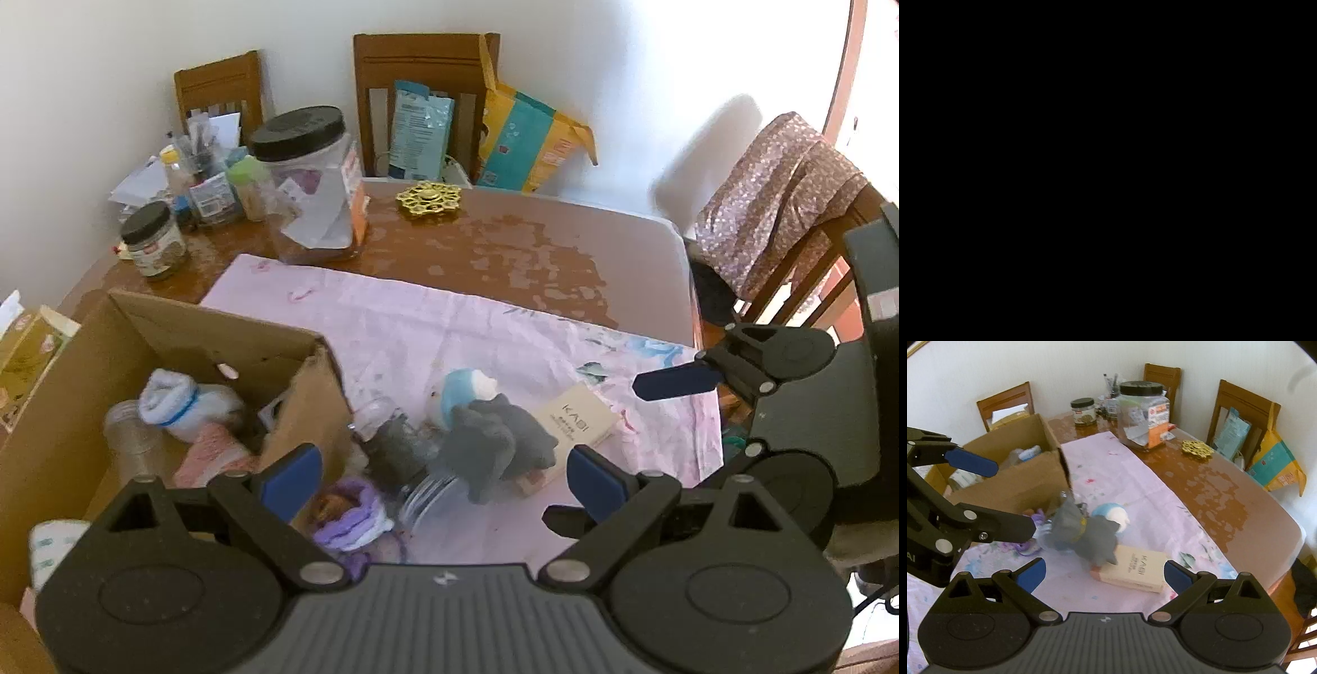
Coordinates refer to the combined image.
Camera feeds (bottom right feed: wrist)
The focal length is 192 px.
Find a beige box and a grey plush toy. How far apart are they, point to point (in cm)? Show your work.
Beige box: at (1135, 572), depth ≈ 19.0 cm
Grey plush toy: at (1086, 538), depth ≈ 17.7 cm
Difference in the image plane ≈ 6.1 cm
Depth difference = 19.0 − 17.7 = 1.3 cm
Distance = √(difference in the image plane² + depth difference²) = √(6.1² + 1.3²) = 6.2 cm
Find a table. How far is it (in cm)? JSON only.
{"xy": [1215, 489], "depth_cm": 29.4}
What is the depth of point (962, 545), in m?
0.063
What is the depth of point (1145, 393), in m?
0.299
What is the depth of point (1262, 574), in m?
0.184
